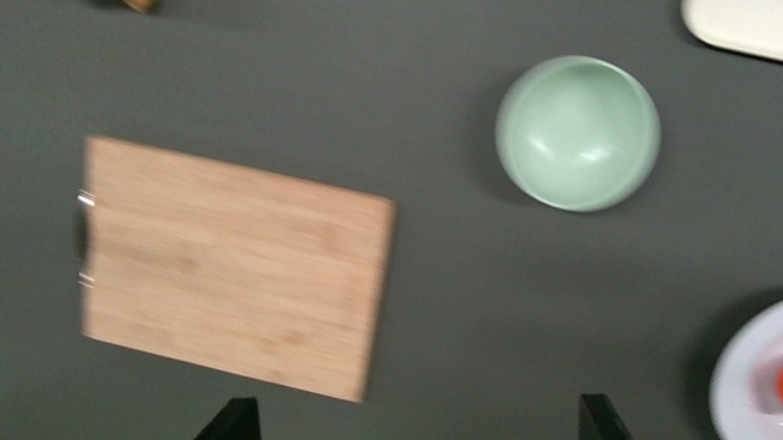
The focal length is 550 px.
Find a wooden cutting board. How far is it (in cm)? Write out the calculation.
Position in the image: (233, 268)
Edges: (89, 238), (379, 301)
Size in the image = √((379 - 89)² + (301 - 238)²) = 297 px
Real size ≈ 33.5 cm
Distance = focal length × real size / size in the image = 550 × 33.5 / 297 = 62.0 cm
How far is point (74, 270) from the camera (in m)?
0.63
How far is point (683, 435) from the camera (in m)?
0.60
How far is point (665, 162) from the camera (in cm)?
53.6
